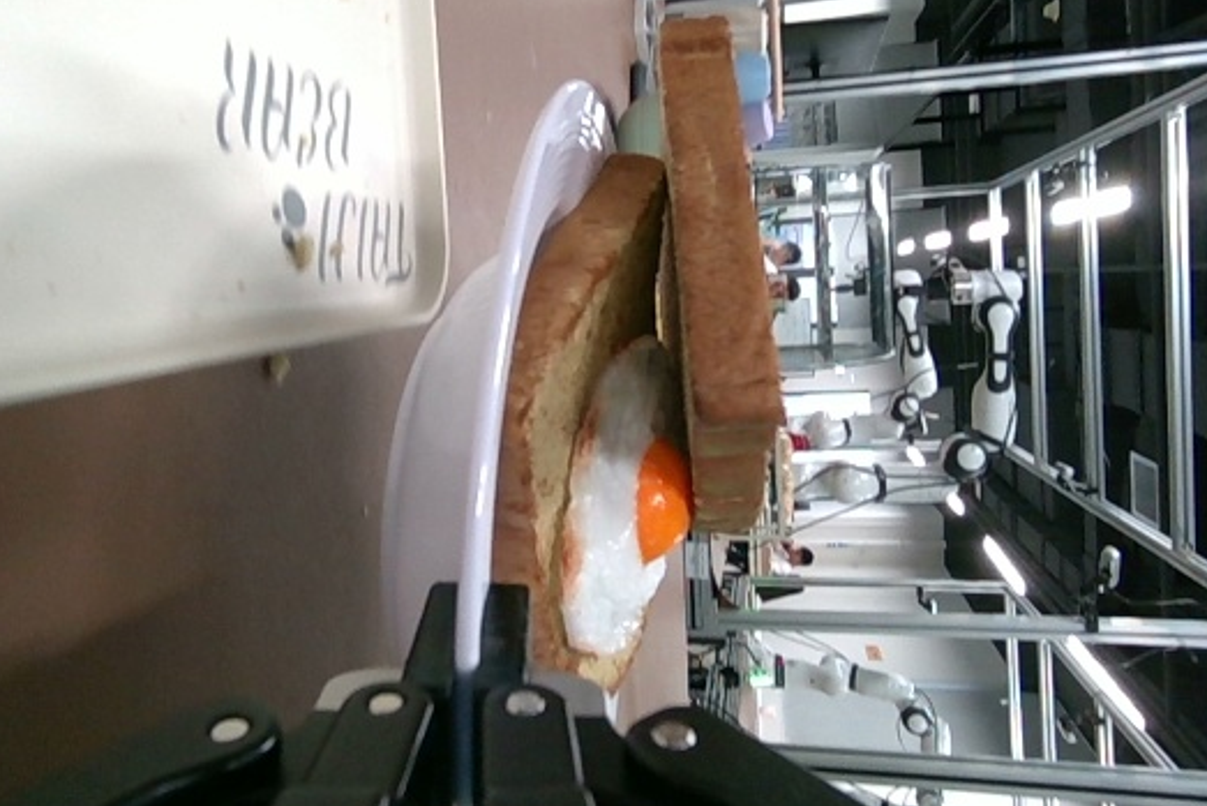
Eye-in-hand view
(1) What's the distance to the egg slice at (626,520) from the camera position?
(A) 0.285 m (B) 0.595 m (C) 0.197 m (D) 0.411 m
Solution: C
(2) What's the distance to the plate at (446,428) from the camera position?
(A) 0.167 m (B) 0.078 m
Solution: A
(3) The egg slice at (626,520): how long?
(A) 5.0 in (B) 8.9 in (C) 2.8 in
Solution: C
